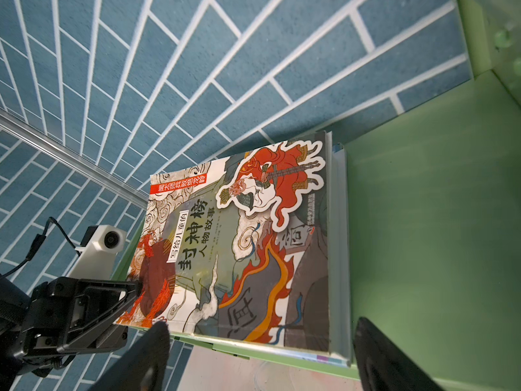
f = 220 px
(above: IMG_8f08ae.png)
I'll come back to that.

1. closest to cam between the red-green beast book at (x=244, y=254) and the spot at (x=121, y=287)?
Comparing how far the red-green beast book at (x=244, y=254) and the spot at (x=121, y=287) are from the camera, the nearer is the red-green beast book at (x=244, y=254).
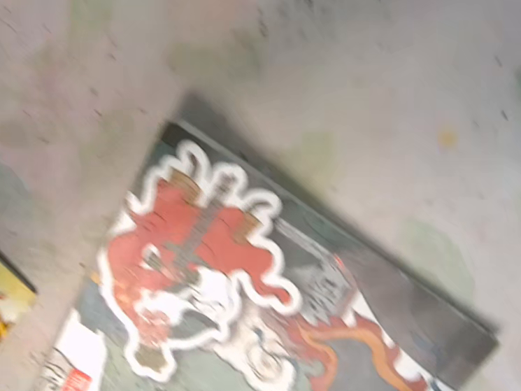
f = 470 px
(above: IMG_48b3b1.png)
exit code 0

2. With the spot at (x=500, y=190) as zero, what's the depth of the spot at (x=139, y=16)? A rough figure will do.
From the camera, the spot at (x=139, y=16) is more distant than the spot at (x=500, y=190) by 34 mm.
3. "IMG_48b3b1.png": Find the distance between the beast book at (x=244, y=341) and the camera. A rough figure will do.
The beast book at (x=244, y=341) is at a depth of 236 mm.
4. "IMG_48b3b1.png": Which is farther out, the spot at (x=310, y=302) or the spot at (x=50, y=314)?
Of the pair the spot at (x=310, y=302) and the spot at (x=50, y=314), the one farther out is the spot at (x=50, y=314).
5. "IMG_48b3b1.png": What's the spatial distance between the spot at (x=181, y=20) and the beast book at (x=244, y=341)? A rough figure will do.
The direct distance between the spot at (x=181, y=20) and the beast book at (x=244, y=341) works out to 155 mm.
